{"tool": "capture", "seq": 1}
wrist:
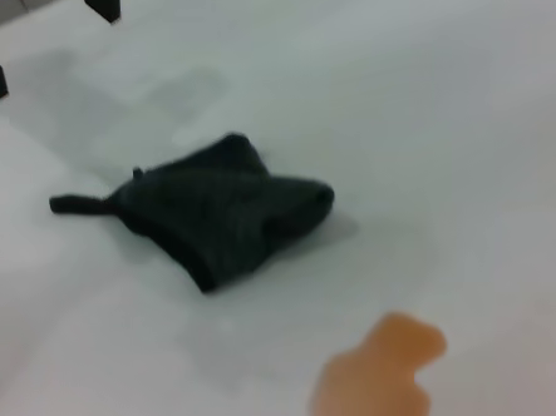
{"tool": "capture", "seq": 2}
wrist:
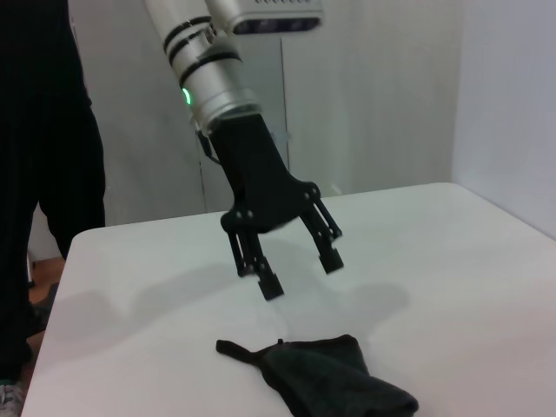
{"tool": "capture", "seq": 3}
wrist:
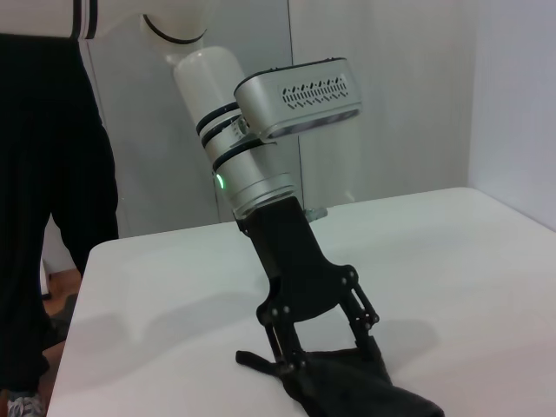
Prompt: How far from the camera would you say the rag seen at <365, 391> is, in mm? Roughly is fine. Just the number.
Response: 386

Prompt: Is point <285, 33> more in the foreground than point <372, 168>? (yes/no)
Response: no

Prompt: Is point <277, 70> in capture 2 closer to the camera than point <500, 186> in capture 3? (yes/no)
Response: no

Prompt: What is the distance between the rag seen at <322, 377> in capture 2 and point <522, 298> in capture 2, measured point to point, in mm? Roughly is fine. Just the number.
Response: 252

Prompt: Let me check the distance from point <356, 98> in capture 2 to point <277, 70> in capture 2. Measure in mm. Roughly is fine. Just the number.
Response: 578

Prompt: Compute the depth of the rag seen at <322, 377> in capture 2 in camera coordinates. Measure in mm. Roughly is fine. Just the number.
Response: 403

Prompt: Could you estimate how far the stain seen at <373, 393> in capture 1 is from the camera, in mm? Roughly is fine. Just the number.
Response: 310

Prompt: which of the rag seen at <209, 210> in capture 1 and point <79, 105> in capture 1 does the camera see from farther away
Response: point <79, 105> in capture 1

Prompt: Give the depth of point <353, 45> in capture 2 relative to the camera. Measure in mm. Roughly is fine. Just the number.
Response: 1391

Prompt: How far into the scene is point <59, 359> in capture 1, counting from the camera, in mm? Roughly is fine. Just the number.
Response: 367

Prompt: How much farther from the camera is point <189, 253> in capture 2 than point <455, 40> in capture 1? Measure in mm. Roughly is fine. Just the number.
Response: 157

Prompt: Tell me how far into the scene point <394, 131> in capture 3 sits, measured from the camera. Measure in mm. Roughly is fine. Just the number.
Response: 1317

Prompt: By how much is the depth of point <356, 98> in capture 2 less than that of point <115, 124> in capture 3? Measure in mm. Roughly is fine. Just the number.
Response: 358

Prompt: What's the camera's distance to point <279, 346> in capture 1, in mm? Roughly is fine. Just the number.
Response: 339

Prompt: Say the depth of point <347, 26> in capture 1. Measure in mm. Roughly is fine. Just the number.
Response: 541

